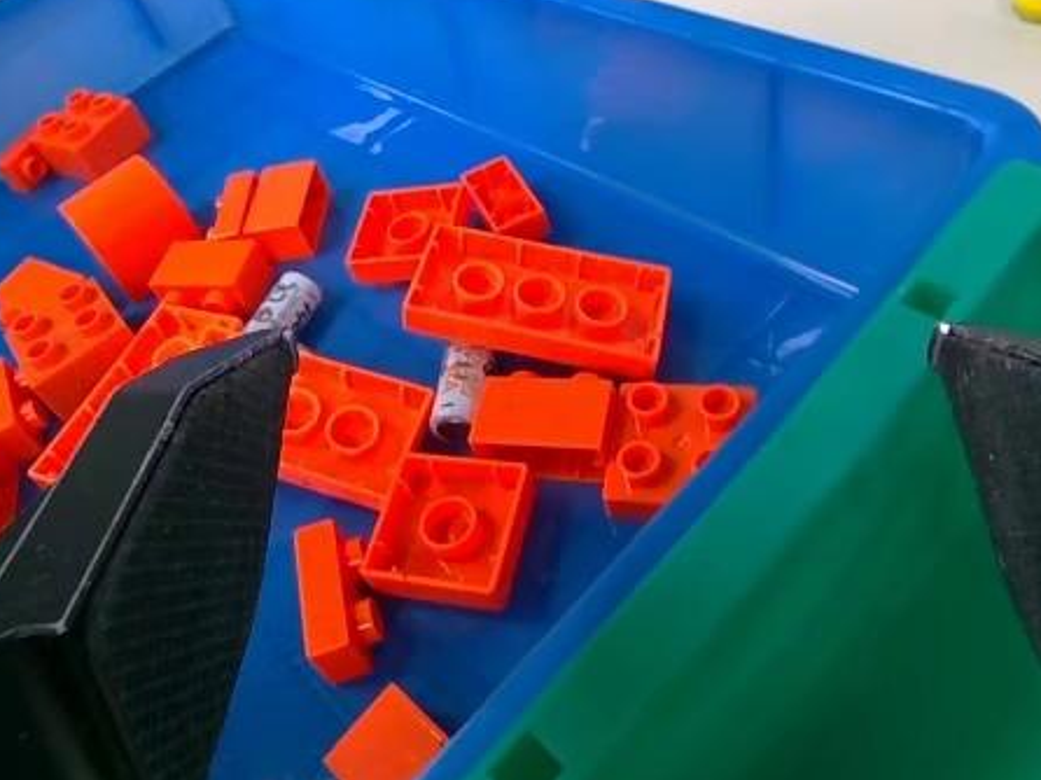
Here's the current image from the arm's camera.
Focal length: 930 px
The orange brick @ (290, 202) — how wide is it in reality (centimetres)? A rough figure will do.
2 cm
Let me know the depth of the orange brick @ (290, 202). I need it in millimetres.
277 mm
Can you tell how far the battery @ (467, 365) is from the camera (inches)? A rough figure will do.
9 in
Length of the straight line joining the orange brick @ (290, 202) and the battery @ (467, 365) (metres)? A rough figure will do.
0.09 m
